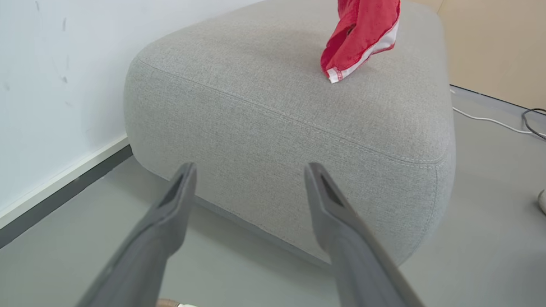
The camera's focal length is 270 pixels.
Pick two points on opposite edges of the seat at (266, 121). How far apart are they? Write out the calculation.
True span ≈ 53.4 cm
Opposite edges: (124, 117), (453, 128)
Span in the image = √((453 - 124)² + (128 - 117)²) = 329 px
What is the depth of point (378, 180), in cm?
34.2
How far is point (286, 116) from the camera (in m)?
0.370
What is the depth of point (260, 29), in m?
0.501
